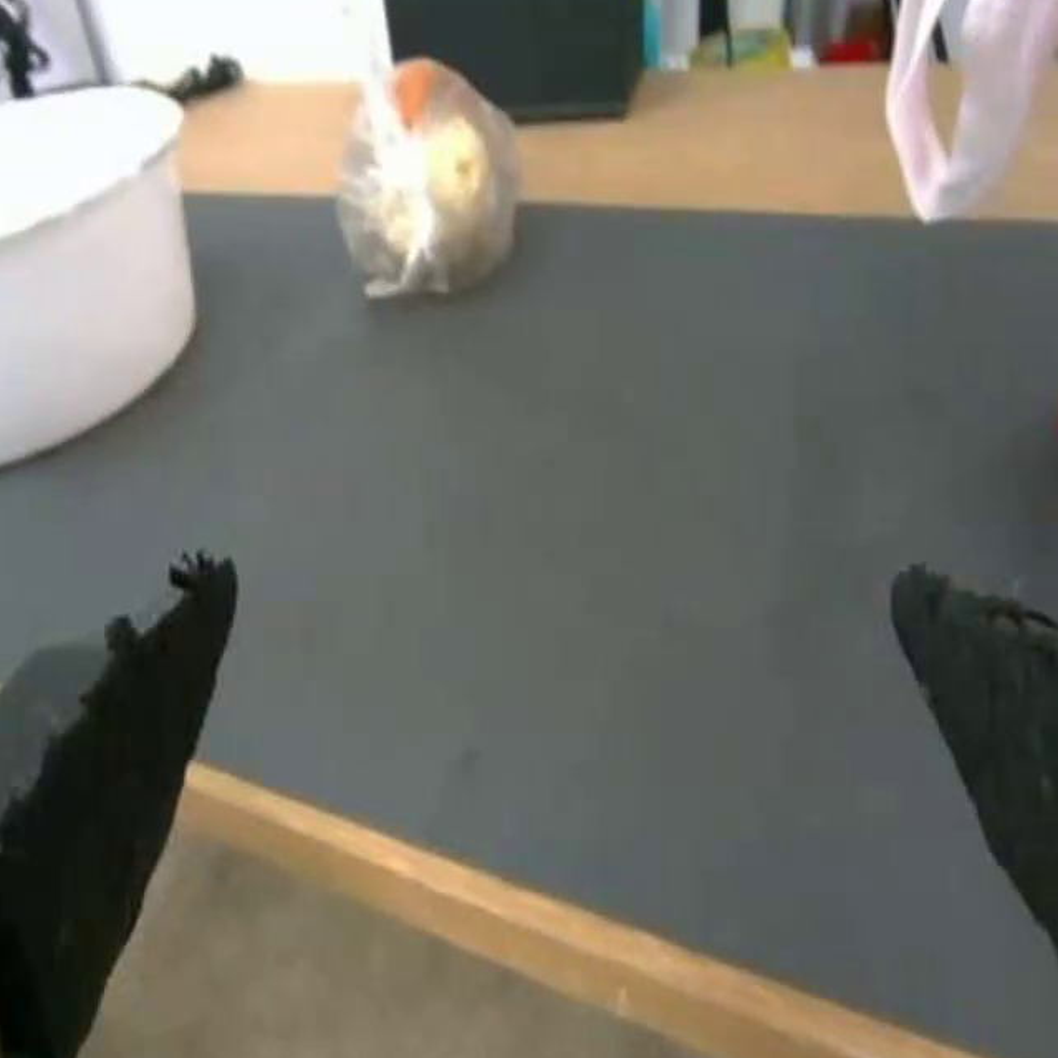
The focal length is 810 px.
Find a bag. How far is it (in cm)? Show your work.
Location: (428, 196)
Opposite edges: (341, 177), (519, 177)
Span in pixels = 519 - 341 = 178 px
Real span: about 10.8 cm
Depth = focal length * real span / span in pixels = 810 * 10.8 / 178 = 49.1 cm
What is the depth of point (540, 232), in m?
0.547
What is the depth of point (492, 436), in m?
0.410
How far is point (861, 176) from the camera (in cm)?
54.9
